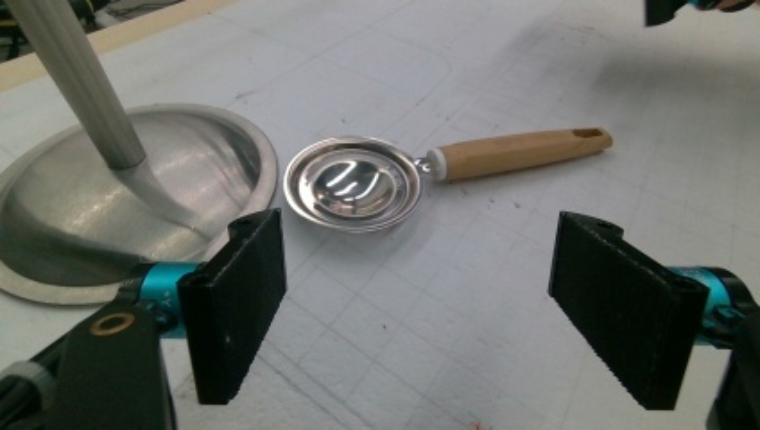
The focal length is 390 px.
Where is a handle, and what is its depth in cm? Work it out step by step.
Pixel: (474, 158)
Edges: (517, 134), (522, 166)
Apparent span = sqrt((522 - 517)**2 + (166 - 134)**2) = 32 px
Actual span ~ 1.9 cm
Distance from the camera = focal length * actual span / apparent span = 390 * 1.9 / 32 = 23.2 cm
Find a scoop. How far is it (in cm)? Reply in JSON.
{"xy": [352, 176], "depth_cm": 21.2}
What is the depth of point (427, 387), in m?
0.151
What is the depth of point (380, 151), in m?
0.224
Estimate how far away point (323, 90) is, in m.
0.284
